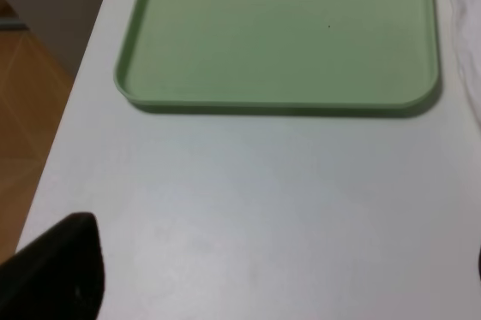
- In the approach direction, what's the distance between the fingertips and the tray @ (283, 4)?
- 34.8 centimeters
